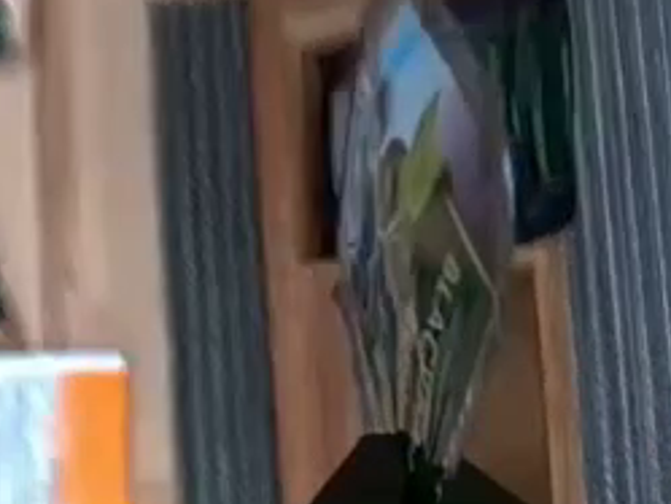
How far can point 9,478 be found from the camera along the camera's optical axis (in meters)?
0.29

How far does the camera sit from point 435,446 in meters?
0.09

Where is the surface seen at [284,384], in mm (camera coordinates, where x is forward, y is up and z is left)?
(233, -36, 14)

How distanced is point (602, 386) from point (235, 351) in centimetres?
11.7

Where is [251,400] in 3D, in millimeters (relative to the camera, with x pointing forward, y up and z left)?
(283, -49, 27)

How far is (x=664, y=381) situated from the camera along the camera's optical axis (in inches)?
10.37

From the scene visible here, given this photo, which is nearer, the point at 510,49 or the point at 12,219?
the point at 510,49

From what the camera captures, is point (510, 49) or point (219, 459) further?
point (219, 459)

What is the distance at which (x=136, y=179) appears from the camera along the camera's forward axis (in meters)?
0.30

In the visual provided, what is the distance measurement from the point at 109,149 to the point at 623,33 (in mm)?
173

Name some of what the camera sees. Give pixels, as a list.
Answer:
- dark square tea sachet (413, 211)

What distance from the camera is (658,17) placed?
0.28 m

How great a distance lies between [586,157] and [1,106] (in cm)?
20.1

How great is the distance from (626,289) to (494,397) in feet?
0.17

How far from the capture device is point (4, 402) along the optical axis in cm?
29.4

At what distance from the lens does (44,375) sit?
294 millimetres

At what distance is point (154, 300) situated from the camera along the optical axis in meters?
0.29
